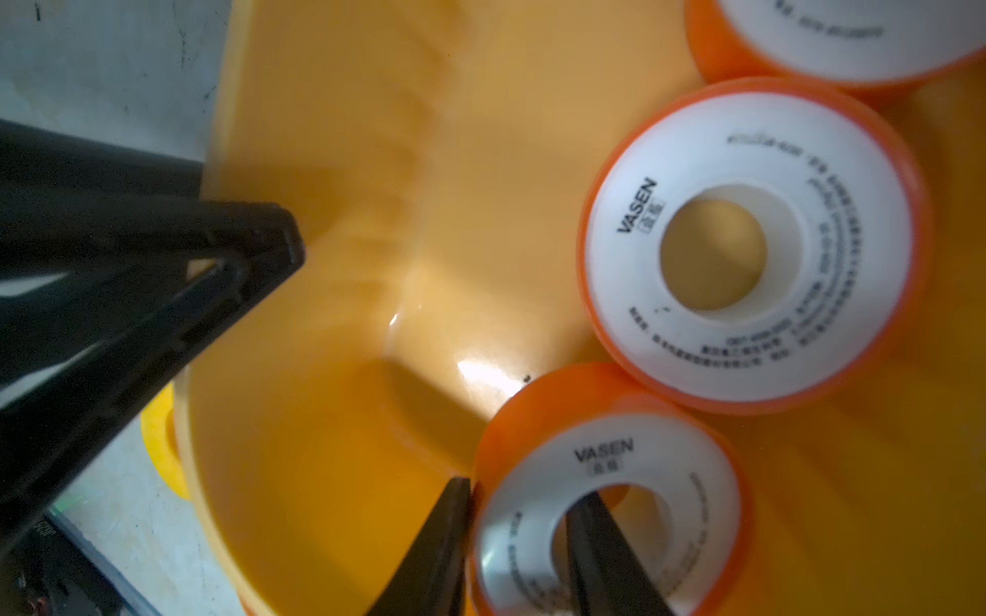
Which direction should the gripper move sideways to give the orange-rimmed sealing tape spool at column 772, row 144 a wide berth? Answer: Left
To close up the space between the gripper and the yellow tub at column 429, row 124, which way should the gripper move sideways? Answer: Left
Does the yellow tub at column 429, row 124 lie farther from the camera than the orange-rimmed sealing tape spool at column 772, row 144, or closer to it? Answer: Farther
